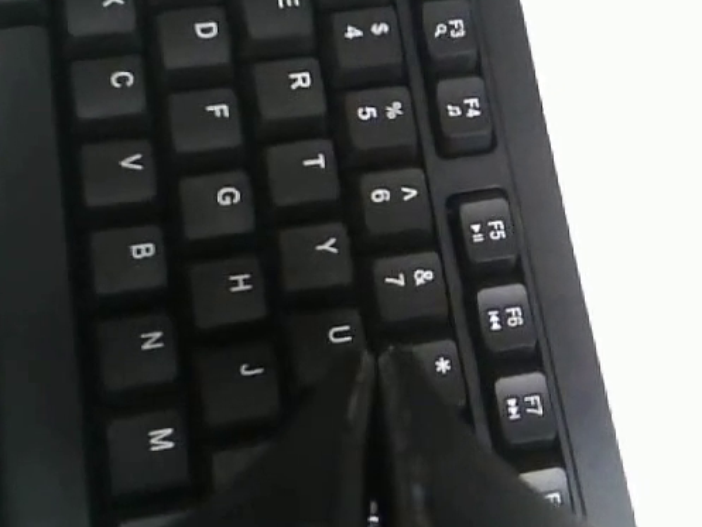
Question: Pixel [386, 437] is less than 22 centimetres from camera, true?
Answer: Yes.

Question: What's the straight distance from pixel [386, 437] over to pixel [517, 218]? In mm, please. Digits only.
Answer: 75

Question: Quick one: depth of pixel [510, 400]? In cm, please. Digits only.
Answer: 14.6

